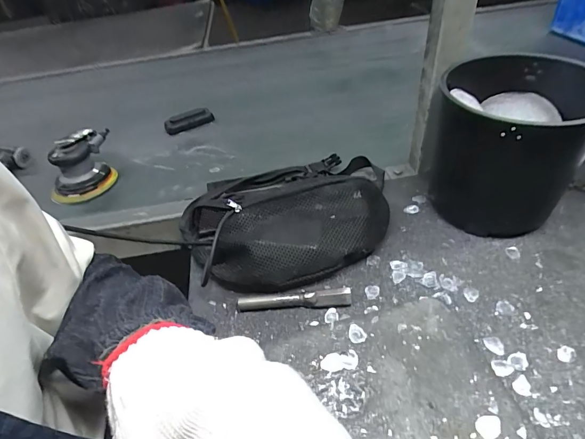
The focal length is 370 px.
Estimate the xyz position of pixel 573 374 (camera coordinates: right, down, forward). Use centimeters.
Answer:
(27.3, 15.1, 35.6)

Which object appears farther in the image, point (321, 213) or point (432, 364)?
point (321, 213)

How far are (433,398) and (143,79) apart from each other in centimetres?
147.8

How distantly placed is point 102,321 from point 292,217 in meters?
0.274

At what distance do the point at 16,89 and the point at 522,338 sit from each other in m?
1.993

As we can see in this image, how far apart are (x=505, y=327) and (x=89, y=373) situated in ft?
1.315

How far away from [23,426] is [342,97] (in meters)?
0.958

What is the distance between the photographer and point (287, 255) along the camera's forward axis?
450mm

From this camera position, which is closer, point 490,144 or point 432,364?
point 432,364

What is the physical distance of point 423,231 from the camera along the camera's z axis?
0.525m

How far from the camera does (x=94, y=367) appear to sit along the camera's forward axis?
9.76 inches

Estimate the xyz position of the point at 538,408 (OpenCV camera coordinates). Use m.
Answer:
(0.227, 0.175, 0.338)

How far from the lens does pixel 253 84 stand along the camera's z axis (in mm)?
1185

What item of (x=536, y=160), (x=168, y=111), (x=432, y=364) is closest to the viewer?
(x=432, y=364)

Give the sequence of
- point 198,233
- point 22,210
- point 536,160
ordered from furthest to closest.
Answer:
point 198,233
point 536,160
point 22,210

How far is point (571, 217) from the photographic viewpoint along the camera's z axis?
51.7 centimetres

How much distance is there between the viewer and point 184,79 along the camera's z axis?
1.331 metres

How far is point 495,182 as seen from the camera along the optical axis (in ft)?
1.485

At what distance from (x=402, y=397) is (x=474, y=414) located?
0.193ft

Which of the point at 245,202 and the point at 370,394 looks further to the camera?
the point at 245,202

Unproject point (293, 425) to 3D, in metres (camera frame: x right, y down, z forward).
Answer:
(0.000, 0.097, 0.172)

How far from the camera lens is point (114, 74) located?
1.501 m

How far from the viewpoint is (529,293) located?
1.412 ft
